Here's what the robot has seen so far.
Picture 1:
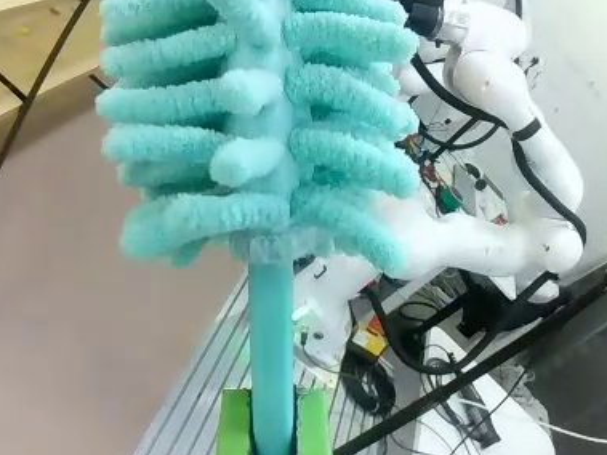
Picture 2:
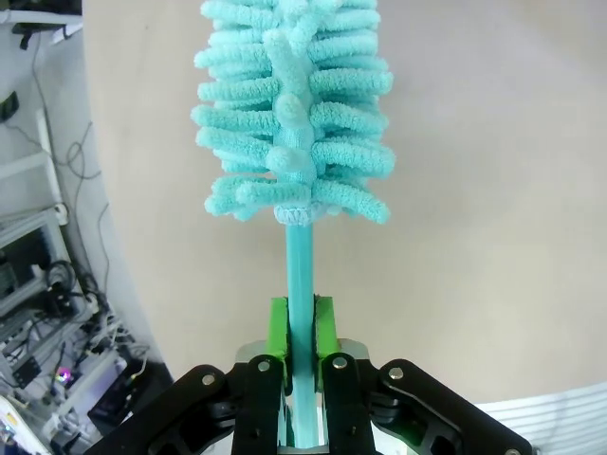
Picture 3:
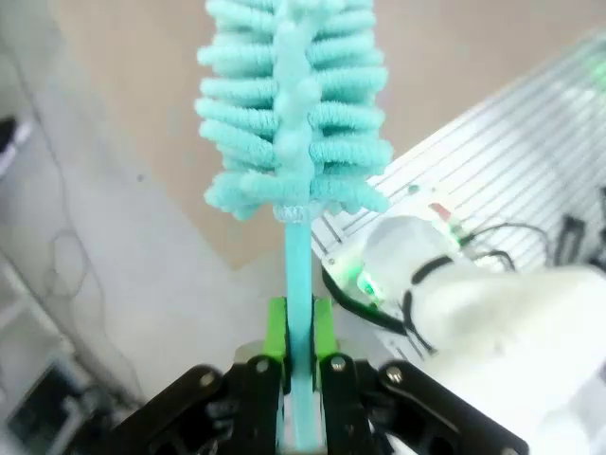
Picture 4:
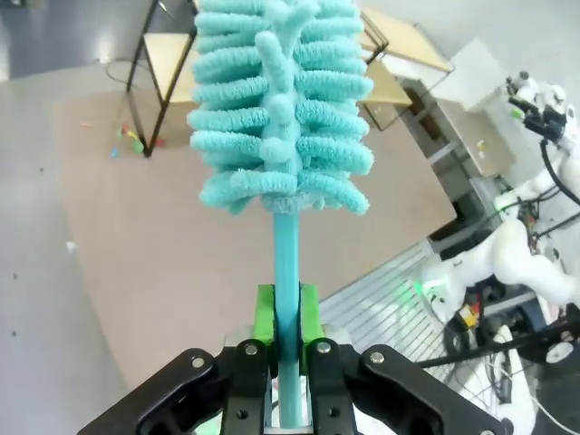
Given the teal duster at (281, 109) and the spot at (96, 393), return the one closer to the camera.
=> the teal duster at (281, 109)
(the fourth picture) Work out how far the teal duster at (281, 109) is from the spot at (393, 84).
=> 97.6 centimeters
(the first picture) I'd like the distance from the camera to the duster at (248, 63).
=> 10.5 centimeters
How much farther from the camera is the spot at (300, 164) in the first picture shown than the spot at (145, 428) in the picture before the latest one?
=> 3.9 centimeters
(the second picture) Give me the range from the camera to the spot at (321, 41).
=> 10.5 centimeters
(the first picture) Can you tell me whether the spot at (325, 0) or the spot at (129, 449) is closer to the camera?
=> the spot at (325, 0)
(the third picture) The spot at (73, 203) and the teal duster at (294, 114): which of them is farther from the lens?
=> the spot at (73, 203)
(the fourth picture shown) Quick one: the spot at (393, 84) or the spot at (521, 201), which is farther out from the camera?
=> the spot at (521, 201)
